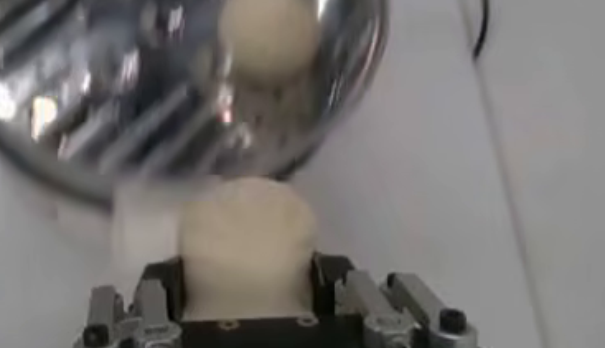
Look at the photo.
The surface at (470, 18) vs the surface at (460, 266): is the first one nearer the camera? (yes/no)

No.

Depth to the surface at (393, 230), please.

21.4 inches.

Relative to the camera, is the surface at (243, 48) nearer than the surface at (470, 98)? (yes/no)

Yes.

How far apart, point to point, are the surface at (571, 190) and the surface at (464, 284)?

6.4 inches.

Where along the depth axis is the surface at (464, 284), counting from the camera?

21.6 inches.

